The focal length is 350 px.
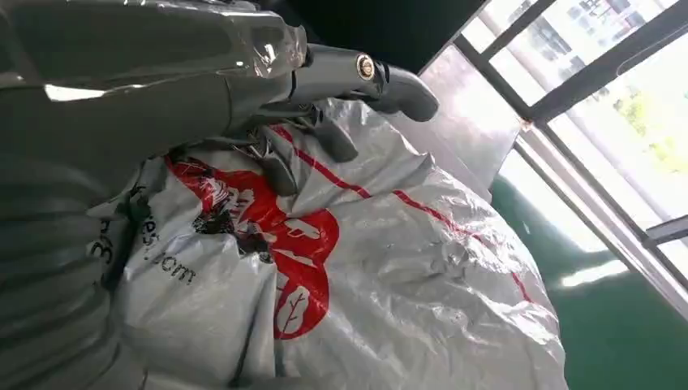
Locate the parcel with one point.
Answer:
[389,276]

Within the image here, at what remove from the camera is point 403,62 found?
1.024 feet
